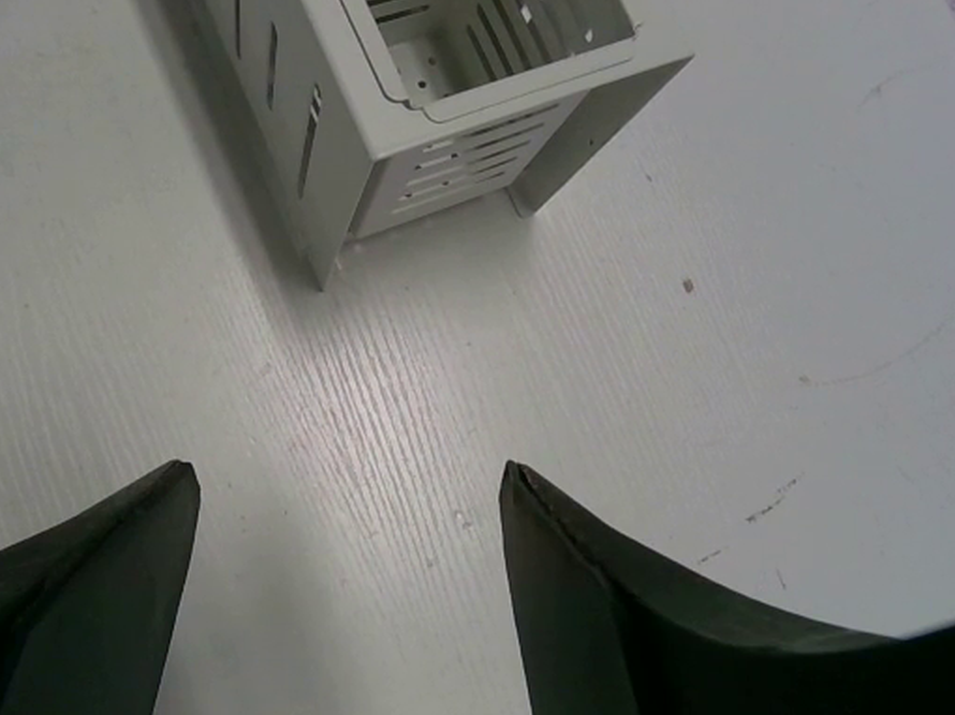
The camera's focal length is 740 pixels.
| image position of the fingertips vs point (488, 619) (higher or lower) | Higher. |
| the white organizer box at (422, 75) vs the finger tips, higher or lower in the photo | Higher. |
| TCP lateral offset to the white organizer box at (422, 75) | Right 23 millimetres. |
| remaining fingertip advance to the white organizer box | 224 millimetres. |
